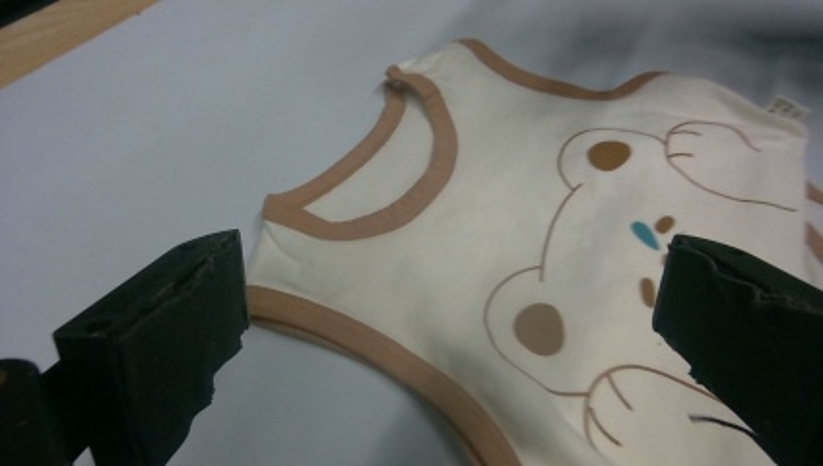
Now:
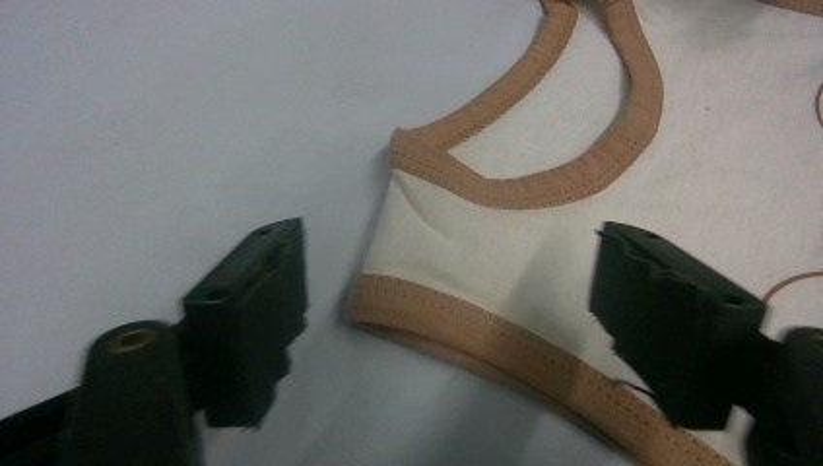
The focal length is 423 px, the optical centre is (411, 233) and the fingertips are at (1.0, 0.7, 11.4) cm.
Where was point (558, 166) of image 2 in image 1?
[377, 210]
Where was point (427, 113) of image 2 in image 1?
[296, 180]
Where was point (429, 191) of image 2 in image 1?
[286, 232]
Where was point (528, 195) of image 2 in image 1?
[355, 231]
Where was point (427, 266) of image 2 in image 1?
[280, 278]
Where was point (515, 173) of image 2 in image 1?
[350, 217]
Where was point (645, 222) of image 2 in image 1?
[430, 243]
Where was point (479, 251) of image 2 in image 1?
[314, 267]
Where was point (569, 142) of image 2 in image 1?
[389, 194]
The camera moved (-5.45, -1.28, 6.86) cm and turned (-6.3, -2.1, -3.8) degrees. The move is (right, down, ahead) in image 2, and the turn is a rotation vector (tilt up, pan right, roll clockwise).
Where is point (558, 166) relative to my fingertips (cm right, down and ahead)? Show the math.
In image 1: (377, 210)
Lens distortion: small
Without the rotation = (377, 210) rotated by (6.3, 2.1, 3.8) degrees = (395, 161)
Parallax in x = 395 - 558 = -163 px
Pixels from centre = 395 - 411 = -16 px
Depth = (focal length * move right - pixels from centre * move ahead) / parallax = (423 * (-5.45) - (-16) * 6.86) / (-163) = (-2305.35 - (-109.76)) / (-163) = -2195.59 / (-163) = 13.5 cm
Right of the camera = (x - centre x) * depth / focal length = (558 - 411) * 13.5 / 423 = 4.7 cm
Down from the camera = (y - centre y) * depth / focal length = (166 - 233) * 13.5 / 423 = -2.1 cm
From the fingertips = (right, down, depth) - fingertips = (4.7, -2.1, 13.5) - (1.0, 0.7, 11.4) = (3.7, -2.8, 2.1) cm
If I closed now, would that point be between the fingertips? no
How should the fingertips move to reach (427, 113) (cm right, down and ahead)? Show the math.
In image 1: (296, 180)
Lens distortion: small
Without the rotation = (296, 180) rotated by (6.3, 2.1, 3.8) degrees = (316, 125)
Parallax in x = 316 - 427 = -111 px
Pixels from centre = 316 - 411 = -95 px
Depth = (focal length * move right - pixels from centre * move ahead) / parallax = (423 * (-5.45) - (-95) * 6.86) / (-111) = (-2305.35 - (-651.7)) / (-111) = -1653.65 / (-111) = 14.9 cm
Right of the camera = (x - centre x) * depth / focal length = (427 - 411) * 14.9 / 423 = 0.6 cm
Down from the camera = (y - centre y) * depth / focal length = (113 - 233) * 14.9 / 423 = -4.2 cm
From the fingertips = (right, down, depth) - fingertips = (0.6, -4.2, 14.9) - (1.0, 0.7, 11.4) = (-0.4, -4.9, 3.5) cm
If I closed now, would that point be between the fingertips? no
